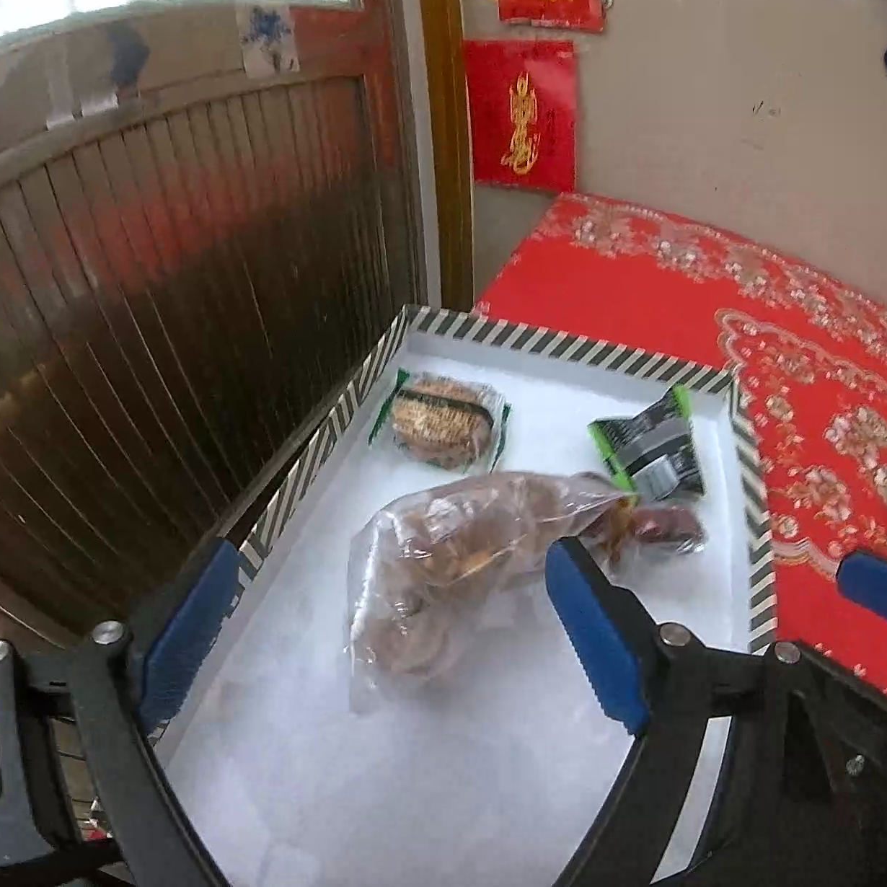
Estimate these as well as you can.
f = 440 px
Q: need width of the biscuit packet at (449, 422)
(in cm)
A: The real-world width of the biscuit packet at (449, 422) is close to 6.7 centimeters.
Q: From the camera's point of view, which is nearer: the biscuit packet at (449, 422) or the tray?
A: Between the biscuit packet at (449, 422) and the tray, the one that comes first in depth is the tray.
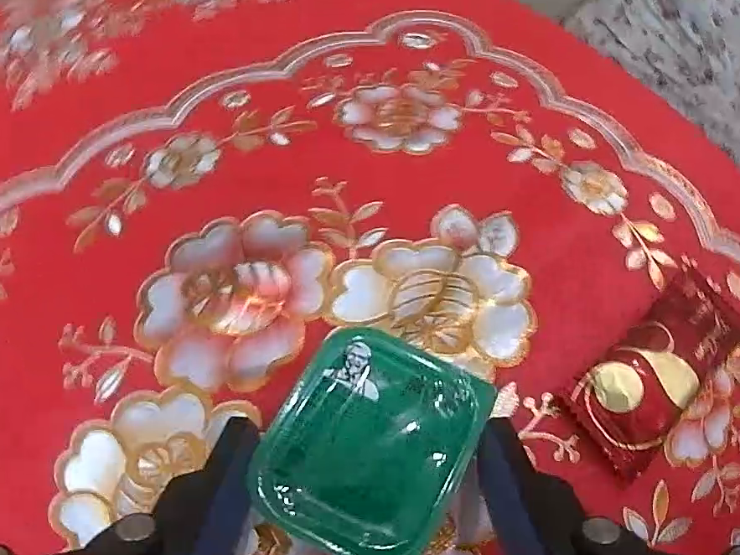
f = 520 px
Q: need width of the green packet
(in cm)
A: The real-world width of the green packet is close to 4.3 centimeters.
